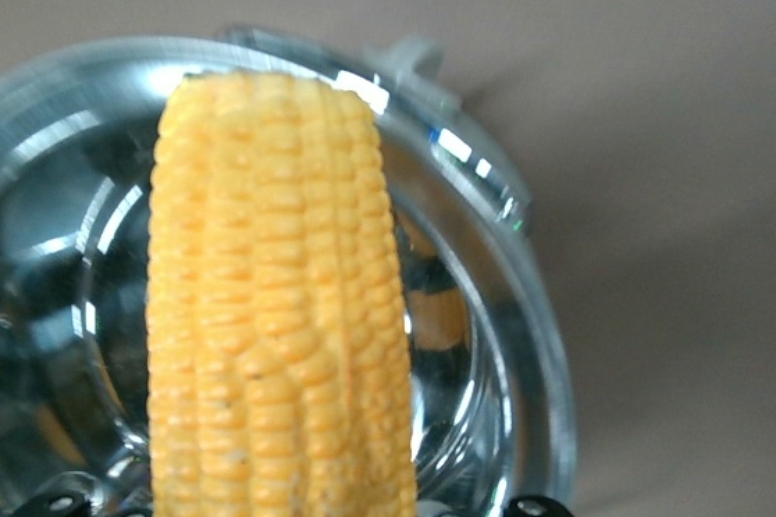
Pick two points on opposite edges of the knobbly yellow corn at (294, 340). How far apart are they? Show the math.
Real size ≈ 5.1 cm
Edge pixels: (148, 348), (406, 335)
Size in pixels = √((406 - 148)² + (348 - 335)²) = 258 px
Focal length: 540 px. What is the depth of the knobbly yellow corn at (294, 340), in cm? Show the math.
Depth = focal length · real size / size in pixels = 540 · 5.1 / 258 = 10.7 cm
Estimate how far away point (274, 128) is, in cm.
10.5
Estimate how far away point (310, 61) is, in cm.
14.6
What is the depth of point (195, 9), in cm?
27.2
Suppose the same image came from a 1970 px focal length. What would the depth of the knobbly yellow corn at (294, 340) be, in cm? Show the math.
Depth = focal length · real size / size in pixels = 1970 · 5.1 / 258 = 38.9 cm
